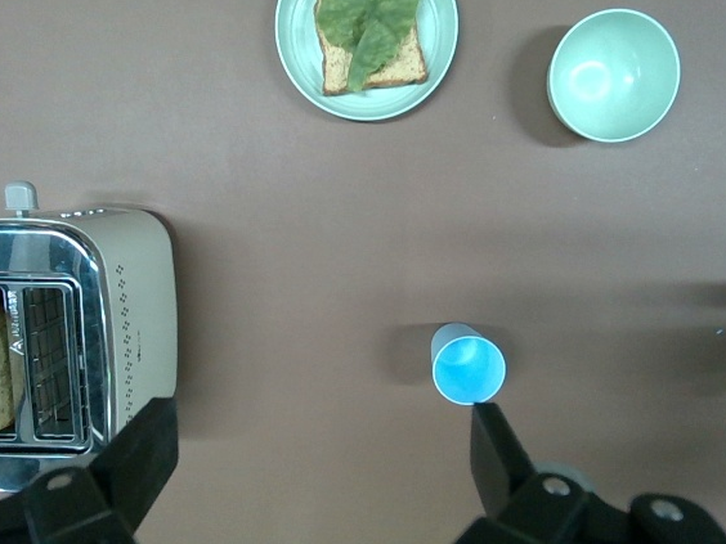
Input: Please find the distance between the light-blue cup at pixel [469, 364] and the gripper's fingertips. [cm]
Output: 44.5
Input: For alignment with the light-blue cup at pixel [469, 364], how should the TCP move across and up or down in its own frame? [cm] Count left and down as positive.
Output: -14.0, 11.8
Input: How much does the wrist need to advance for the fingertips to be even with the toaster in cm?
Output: 26.0
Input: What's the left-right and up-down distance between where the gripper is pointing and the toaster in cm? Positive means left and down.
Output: 22.4, -0.6
